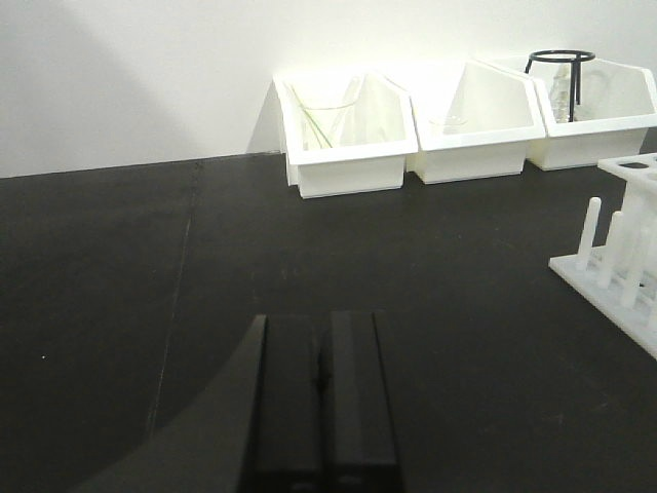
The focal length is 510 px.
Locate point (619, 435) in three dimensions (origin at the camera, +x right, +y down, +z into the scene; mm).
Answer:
(175, 123, 294)

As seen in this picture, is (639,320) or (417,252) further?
(417,252)

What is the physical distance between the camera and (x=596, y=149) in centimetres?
65.2

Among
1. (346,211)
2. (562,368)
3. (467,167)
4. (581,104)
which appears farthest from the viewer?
(581,104)

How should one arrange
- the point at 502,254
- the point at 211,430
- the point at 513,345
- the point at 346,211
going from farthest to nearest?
the point at 346,211 > the point at 502,254 > the point at 513,345 > the point at 211,430

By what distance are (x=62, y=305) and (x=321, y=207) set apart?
29.1 cm

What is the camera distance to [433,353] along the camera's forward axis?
0.367 meters

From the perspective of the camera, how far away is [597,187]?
0.604 metres

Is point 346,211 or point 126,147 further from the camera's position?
point 126,147

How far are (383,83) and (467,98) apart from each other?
0.555 feet

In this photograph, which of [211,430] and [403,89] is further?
[403,89]

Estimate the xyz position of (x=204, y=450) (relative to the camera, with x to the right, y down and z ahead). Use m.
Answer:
(-0.015, 0.031, 0.069)

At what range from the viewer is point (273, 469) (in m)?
0.073

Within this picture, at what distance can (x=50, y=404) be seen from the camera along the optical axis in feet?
1.131

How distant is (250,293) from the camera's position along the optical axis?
45.1cm

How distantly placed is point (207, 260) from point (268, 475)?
1.466ft

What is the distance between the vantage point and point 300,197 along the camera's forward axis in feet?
2.084

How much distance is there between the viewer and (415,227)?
543 millimetres

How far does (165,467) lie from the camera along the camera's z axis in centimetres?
6.5

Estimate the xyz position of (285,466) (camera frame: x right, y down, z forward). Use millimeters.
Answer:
(-4, 35, 73)

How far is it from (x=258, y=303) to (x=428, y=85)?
0.510m

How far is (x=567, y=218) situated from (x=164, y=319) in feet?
1.373

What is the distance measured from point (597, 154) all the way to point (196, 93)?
0.563 m
